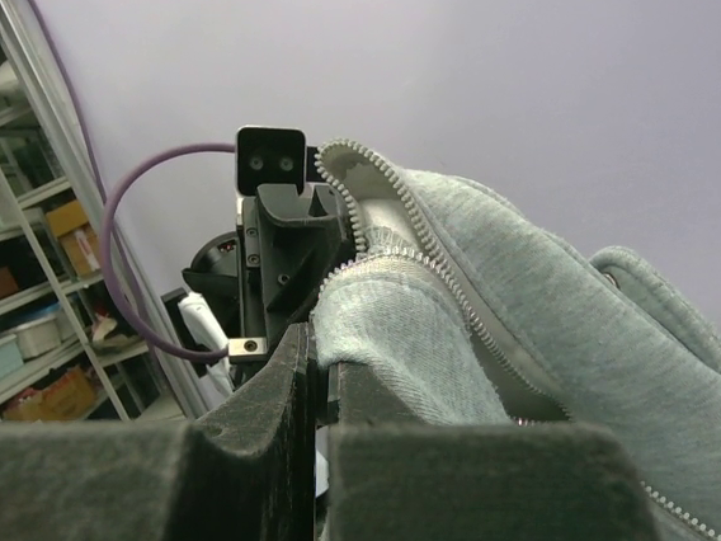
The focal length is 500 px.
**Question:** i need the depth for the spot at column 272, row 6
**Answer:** approx. 25.0 in

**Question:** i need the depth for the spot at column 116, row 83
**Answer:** approx. 26.7 in

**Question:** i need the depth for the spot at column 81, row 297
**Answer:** approx. 89.7 in

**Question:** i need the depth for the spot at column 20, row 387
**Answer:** approx. 80.3 in

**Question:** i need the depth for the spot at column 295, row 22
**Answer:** approx. 25.1 in

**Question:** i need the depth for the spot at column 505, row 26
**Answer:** approx. 24.5 in

